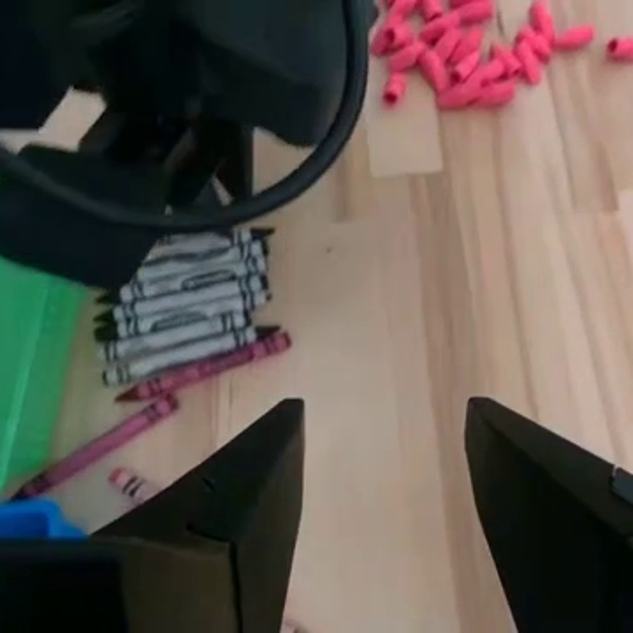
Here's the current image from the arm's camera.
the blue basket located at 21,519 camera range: 22.2 cm
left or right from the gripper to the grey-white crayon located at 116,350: left
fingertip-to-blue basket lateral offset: left by 13.3 cm
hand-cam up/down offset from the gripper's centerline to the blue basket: down by 9.5 cm
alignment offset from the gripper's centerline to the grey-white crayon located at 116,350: left by 12.1 cm, down by 6.0 cm
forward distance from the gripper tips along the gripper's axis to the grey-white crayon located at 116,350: 16.9 cm
